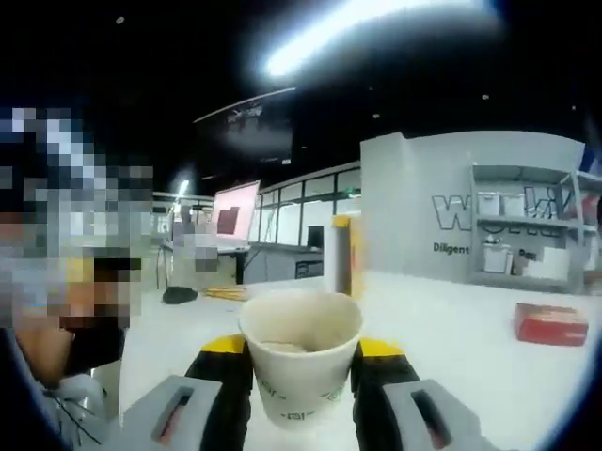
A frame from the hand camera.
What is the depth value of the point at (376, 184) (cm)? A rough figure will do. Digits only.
274

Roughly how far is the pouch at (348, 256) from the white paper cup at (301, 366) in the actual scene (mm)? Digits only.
453

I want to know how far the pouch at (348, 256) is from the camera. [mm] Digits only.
504

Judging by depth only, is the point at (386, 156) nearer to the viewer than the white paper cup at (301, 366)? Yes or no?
no

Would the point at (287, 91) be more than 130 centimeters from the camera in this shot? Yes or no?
no

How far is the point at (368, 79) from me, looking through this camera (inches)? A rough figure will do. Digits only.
64

